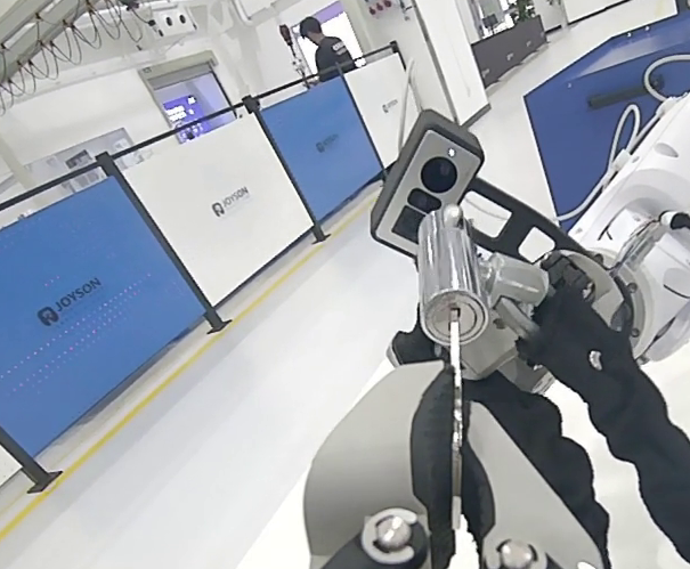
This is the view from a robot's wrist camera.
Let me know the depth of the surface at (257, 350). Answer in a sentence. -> The range from the camera to the surface at (257, 350) is 3.24 m.
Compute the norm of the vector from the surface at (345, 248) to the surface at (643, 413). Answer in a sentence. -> In the real scene, the surface at (345, 248) and the surface at (643, 413) are separated by 4.31 m, point to point.
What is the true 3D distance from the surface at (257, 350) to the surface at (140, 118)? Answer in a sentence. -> The direct distance between the surface at (257, 350) and the surface at (140, 118) works out to 3.58 m.
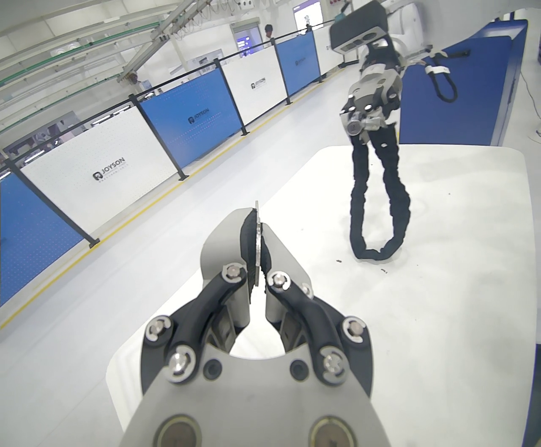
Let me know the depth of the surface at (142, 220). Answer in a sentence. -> The range from the camera to the surface at (142, 220) is 2.45 m.
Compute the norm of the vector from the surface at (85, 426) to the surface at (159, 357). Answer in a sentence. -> In the real scene, the surface at (85, 426) and the surface at (159, 357) are separated by 1.55 m, point to point.
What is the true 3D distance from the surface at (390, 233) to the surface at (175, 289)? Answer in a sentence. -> The direct distance between the surface at (390, 233) and the surface at (175, 289) works out to 1.38 m.
